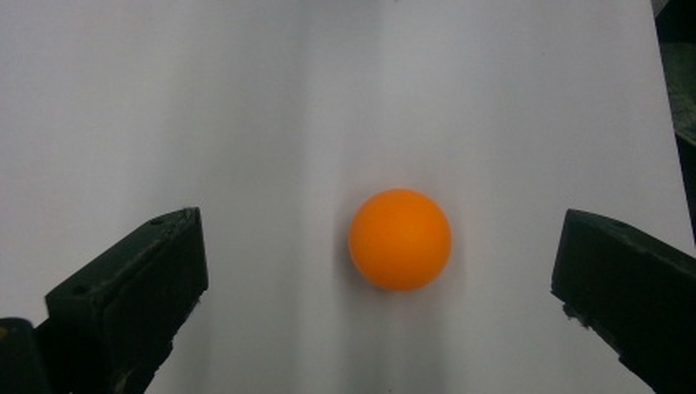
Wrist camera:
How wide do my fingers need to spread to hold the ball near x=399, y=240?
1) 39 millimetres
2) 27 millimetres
1) 39 millimetres

